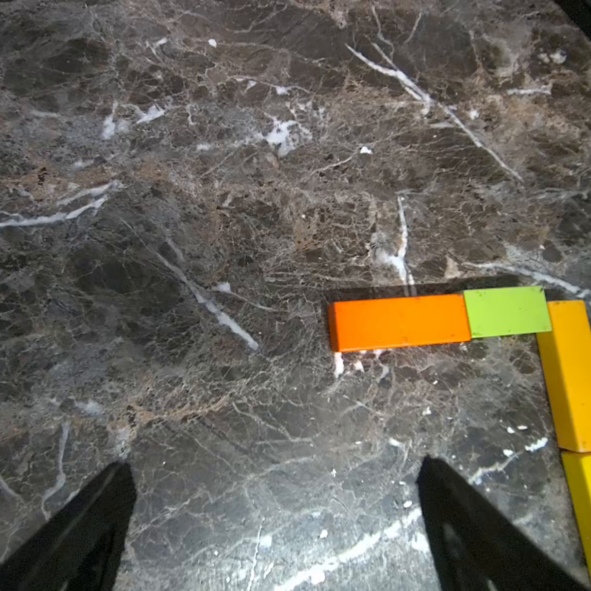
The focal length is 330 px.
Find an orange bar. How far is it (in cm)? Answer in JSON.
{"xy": [392, 323], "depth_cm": 20.7}
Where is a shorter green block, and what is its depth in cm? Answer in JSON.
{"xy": [504, 311], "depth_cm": 21.9}
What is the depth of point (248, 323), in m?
0.21
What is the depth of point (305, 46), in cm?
25.6
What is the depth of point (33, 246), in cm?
20.2
